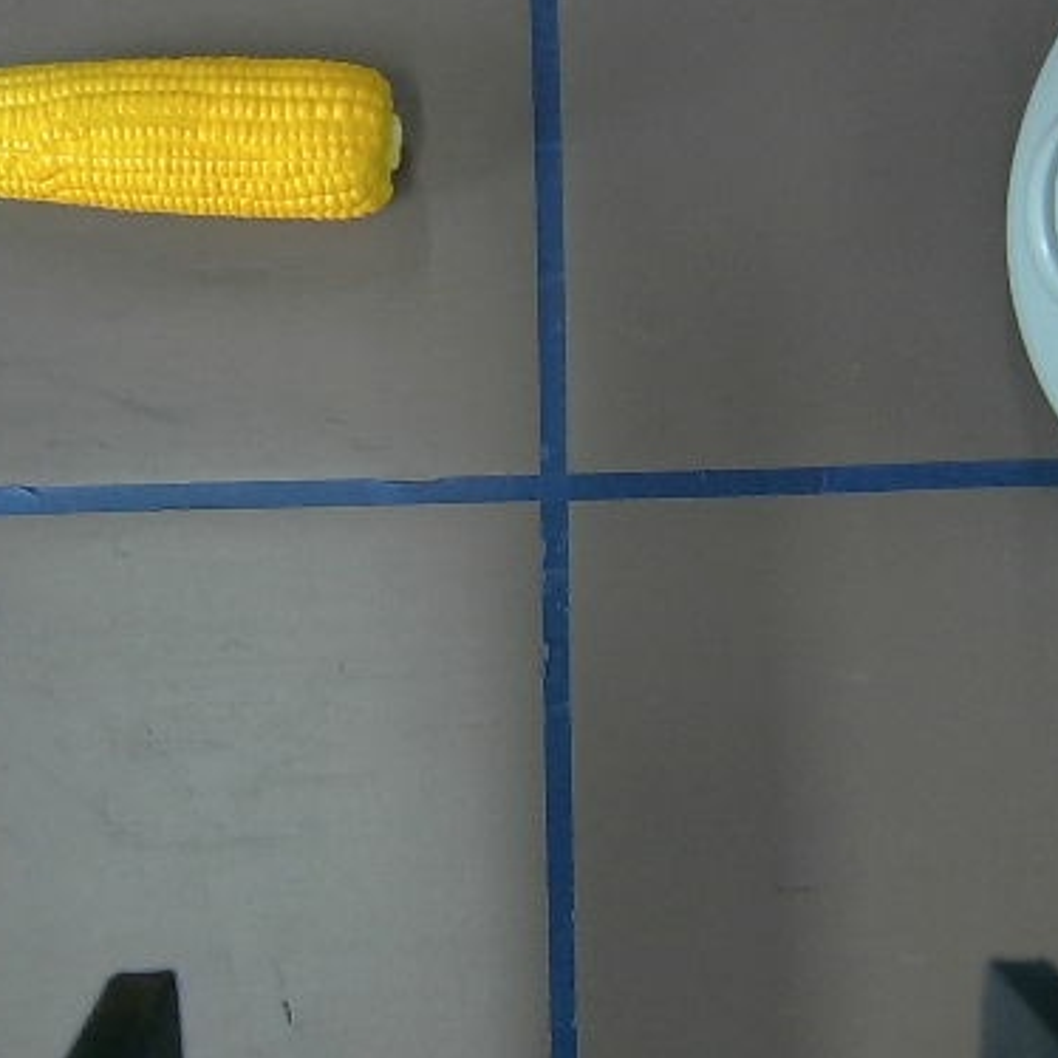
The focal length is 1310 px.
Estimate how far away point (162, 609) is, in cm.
47.8
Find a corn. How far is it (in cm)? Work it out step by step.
Pixel: (157, 137)
Opposite edges: (124, 207), (129, 60)
Apparent size = √((129 − 124)² + (207 − 60)²) = 147 px
True size ≈ 4.7 cm
Depth = focal length × true size ÷ apparent size = 1310 × 4.7 ÷ 147 = 41.9 cm
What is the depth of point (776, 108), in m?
0.465
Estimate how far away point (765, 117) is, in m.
0.465
